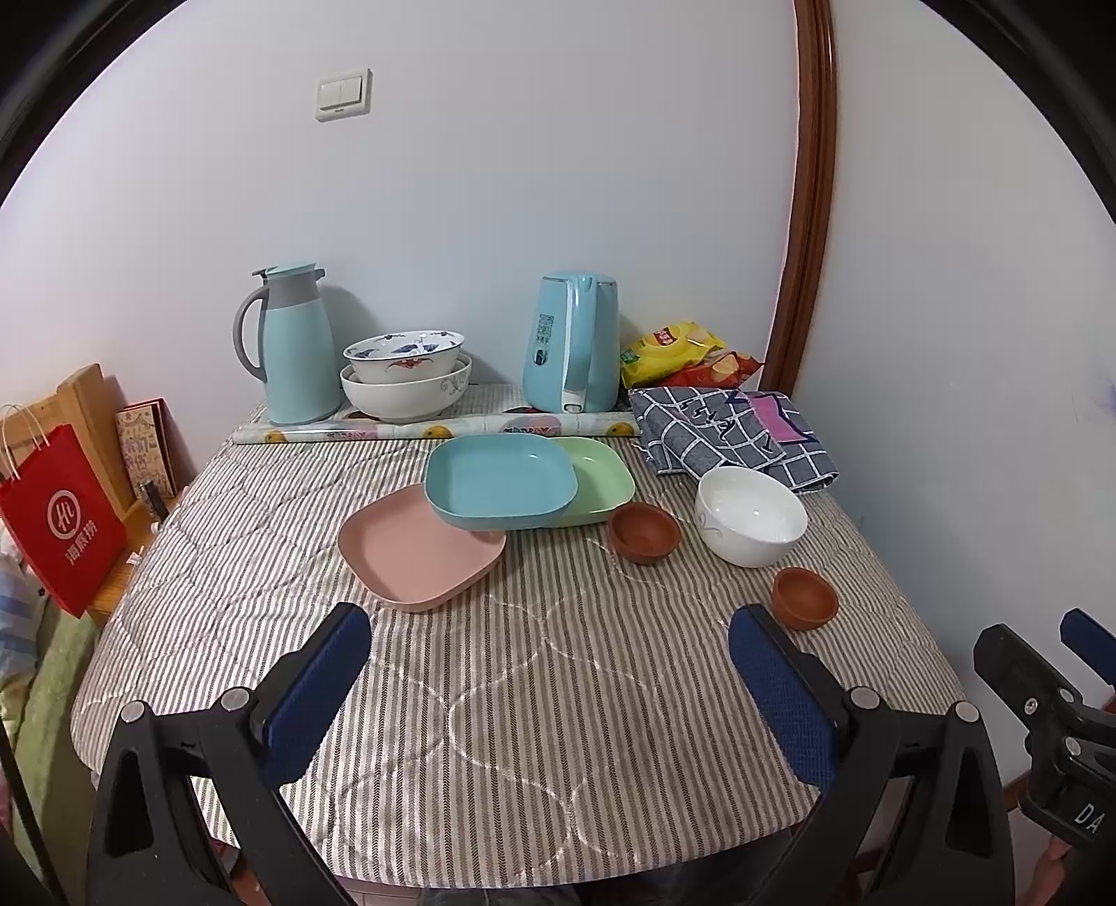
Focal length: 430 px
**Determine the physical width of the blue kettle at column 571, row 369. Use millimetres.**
130 mm.

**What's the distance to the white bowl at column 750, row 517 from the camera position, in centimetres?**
43.1 cm.

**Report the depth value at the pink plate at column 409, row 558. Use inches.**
15.0 in.

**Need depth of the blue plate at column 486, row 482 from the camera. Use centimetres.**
43.4 cm.

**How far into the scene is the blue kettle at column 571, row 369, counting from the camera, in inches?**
20.7 in.

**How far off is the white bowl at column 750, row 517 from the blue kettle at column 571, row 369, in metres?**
0.279 m.

